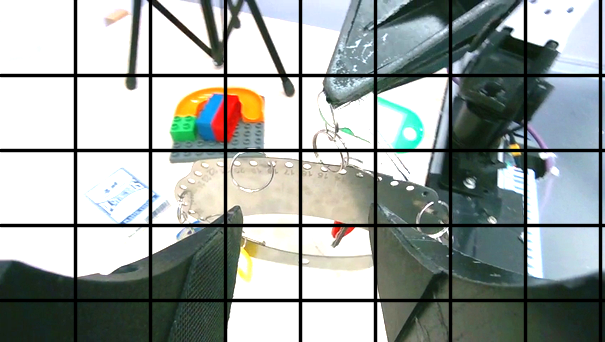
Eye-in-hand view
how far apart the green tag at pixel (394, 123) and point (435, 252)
around 6.2 centimetres
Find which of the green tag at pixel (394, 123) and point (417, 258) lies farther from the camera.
the green tag at pixel (394, 123)
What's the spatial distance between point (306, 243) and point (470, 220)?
around 19.3 centimetres
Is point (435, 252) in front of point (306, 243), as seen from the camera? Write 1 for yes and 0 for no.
1
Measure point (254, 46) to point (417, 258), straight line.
around 60.7 centimetres
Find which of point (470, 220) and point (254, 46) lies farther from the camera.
point (254, 46)
